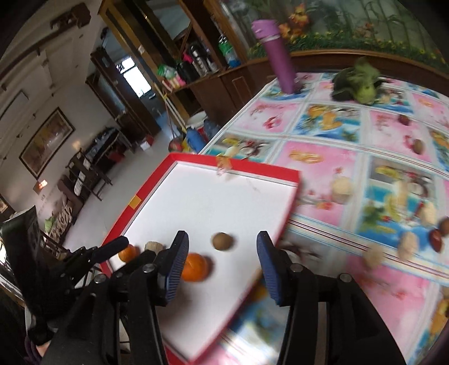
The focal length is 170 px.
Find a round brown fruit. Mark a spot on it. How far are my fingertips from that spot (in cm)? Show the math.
Where the fingertips would meet: at (223, 237), depth ≈ 12.9 cm
Round brown fruit: at (222, 241), depth ≈ 17.9 cm
Forward = object depth − fingertip depth = 17.9 − 12.9 = 5.0 cm
Right of the fingertips ≈ -0.2 cm
Down from the fingertips ≈ 1.8 cm
Total distance = √(forward² + right² + down²) = √(5.0² + (-0.2)² + 1.8²) = 5.3 cm
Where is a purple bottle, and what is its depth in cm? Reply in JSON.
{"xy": [276, 48], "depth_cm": 30.0}
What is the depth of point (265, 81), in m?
1.15
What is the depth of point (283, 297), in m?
0.06
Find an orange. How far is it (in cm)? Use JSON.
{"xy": [195, 270], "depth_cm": 16.0}
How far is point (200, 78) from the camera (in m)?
1.35
